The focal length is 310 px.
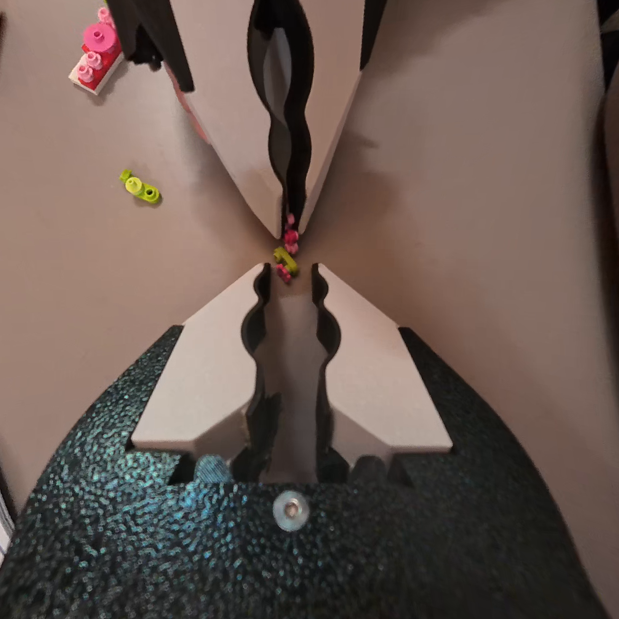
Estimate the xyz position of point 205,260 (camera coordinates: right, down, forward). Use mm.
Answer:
(-54, -25, 151)

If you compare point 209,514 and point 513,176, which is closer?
point 209,514

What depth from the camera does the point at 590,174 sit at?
173mm

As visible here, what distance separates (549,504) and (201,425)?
67 millimetres

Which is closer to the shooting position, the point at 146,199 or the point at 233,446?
the point at 233,446

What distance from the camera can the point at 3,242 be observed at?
5.58 inches

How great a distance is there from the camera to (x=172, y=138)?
0.505ft

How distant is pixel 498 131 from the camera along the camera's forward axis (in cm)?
17.0

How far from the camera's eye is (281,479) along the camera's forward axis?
0.482ft

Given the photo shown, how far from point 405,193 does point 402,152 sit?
2.3cm

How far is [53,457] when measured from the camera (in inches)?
2.29

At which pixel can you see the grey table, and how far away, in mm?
(437,208), 164 mm

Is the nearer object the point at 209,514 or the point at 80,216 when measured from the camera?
the point at 209,514

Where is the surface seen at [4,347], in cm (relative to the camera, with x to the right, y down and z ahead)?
(-14.8, 1.8, 13.9)

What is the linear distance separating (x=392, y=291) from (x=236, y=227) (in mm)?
86

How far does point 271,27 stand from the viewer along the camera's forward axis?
113 mm

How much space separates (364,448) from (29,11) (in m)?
0.269

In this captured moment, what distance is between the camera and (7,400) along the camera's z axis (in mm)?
137
